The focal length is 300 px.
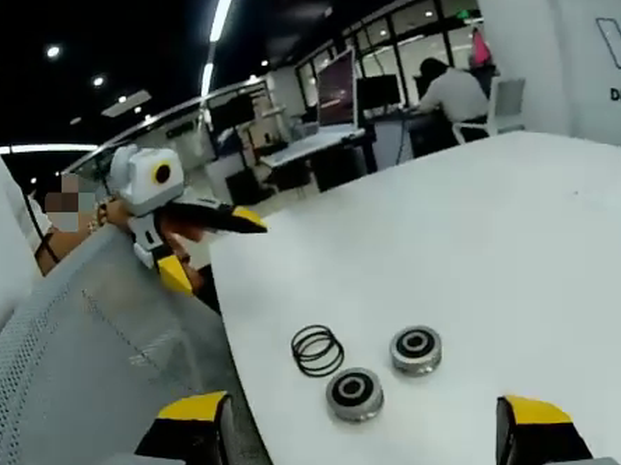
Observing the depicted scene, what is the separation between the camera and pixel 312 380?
0.761 ft

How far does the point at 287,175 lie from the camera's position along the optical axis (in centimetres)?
338.6

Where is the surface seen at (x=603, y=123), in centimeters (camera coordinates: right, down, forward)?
(116.0, -49.7, 70.1)

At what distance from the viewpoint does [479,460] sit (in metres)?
0.121

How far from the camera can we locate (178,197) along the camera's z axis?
35.0 centimetres

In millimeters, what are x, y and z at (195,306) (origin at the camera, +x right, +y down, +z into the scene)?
(-157, 95, 367)

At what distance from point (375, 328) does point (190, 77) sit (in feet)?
16.707

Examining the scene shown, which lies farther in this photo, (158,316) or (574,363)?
(158,316)

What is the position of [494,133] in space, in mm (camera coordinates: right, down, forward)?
(1136, -664, 1548)

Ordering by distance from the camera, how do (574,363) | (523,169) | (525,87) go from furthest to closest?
(525,87) > (523,169) > (574,363)

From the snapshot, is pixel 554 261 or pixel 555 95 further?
pixel 555 95

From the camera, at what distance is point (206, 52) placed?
11.557ft

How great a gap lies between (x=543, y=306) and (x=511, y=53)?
2.297 meters

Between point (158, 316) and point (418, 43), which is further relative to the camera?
point (418, 43)

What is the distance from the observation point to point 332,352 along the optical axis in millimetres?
255

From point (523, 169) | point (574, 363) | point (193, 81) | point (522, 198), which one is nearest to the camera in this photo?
point (574, 363)

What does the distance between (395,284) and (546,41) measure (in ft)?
7.105

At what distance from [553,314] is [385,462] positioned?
0.197 meters

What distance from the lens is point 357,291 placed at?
1.073 feet

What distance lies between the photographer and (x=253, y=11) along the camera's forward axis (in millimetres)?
2919

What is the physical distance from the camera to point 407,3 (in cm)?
285.3

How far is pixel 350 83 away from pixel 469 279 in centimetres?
62.1

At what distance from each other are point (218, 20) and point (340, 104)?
112.38 inches
